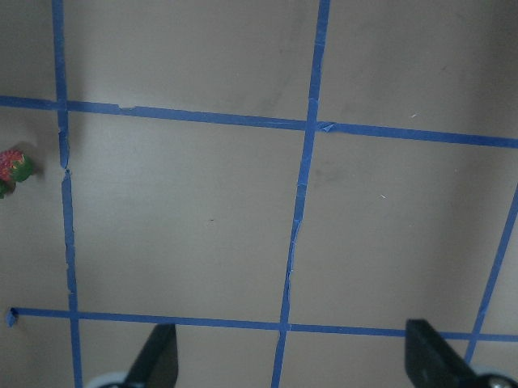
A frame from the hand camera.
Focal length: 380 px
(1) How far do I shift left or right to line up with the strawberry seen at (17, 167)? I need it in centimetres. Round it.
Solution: 24 left
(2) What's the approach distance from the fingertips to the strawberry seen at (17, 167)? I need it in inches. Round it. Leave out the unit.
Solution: 8
